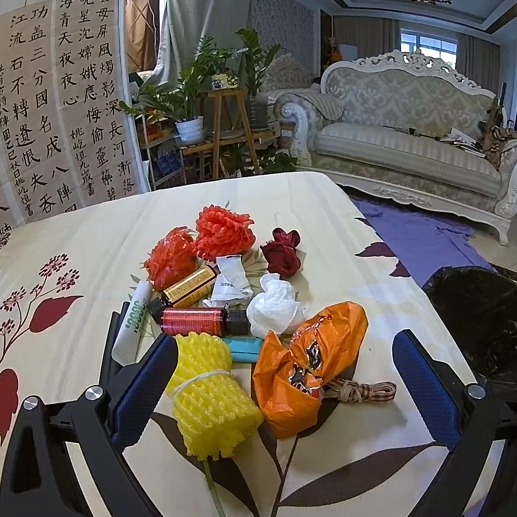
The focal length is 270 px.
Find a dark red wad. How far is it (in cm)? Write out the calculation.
Position in the image: (283, 252)
Endpoints: (262, 253), (297, 253)
Span in pixels = 297 - 262 = 35 px
Physical span ≈ 3.3 cm
Depth = focal length × physical span / span in pixels = 270 × 3.3 / 35 = 25.5 cm
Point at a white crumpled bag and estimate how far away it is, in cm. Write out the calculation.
Position in the image: (274, 304)
Endpoints: (246, 309), (296, 300)
Span in pixels = √((296 - 246)² + (309 - 300)²) = 51 px
Physical span ≈ 3.7 cm
Depth = focal length × physical span / span in pixels = 270 × 3.7 / 51 = 19.6 cm
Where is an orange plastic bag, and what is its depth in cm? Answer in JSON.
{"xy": [307, 361], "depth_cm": 15.2}
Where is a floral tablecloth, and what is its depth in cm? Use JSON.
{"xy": [64, 239], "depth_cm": 33.6}
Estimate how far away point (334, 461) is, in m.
0.130
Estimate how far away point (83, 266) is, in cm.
28.0
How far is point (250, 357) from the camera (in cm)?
18.6
